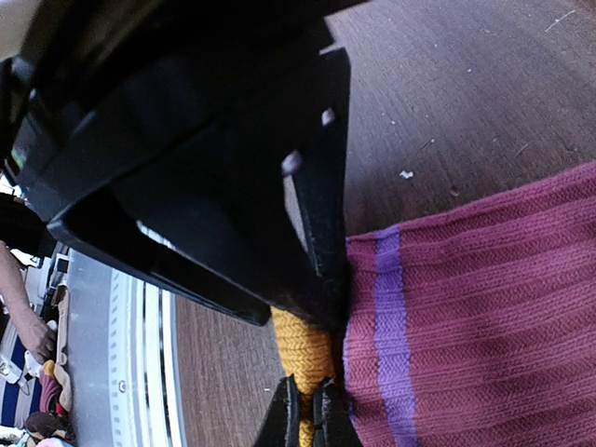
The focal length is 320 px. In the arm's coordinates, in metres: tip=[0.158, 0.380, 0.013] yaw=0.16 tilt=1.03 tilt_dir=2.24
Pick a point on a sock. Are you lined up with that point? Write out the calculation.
Sock: pixel (466, 318)
Where the gripper would land if it went straight down: (321, 388)
Offset right in the image ≈ 0.051 m
Offset up in the image ≈ 0.018 m
Image right, in the arm's axes = (cos(yaw), sin(yaw)) = (cos(0.16), sin(0.16)) = (0.987, 0.159)
Image up, in the arm's axes = (-sin(yaw), cos(yaw)) = (-0.159, 0.987)
Move = offset right × image right + offset up × image up = 0.051 × (0.987, 0.159) + 0.018 × (-0.159, 0.987) = (0.047, 0.026) m
Goal = tip + move = (0.158, 0.380) + (0.047, 0.026) = (0.205, 0.406) m
Length of the move = √(0.047² + 0.026²) = 0.054 m
Lined up (within 0.02 m)? 0.054 ≥ 0.02, so no
